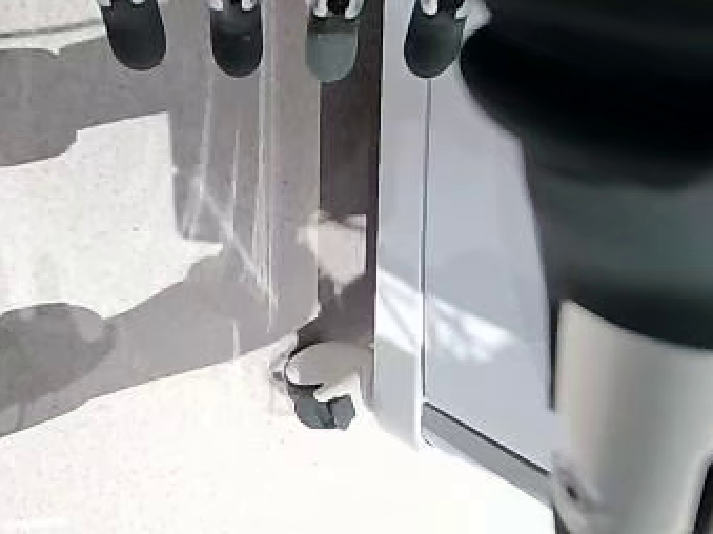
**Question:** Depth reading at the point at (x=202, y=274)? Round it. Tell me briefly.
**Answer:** Depth: 71 centimetres.

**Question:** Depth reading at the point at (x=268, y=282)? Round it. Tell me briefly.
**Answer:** Depth: 76 centimetres.

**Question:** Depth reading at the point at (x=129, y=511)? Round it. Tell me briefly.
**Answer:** Depth: 71 centimetres.

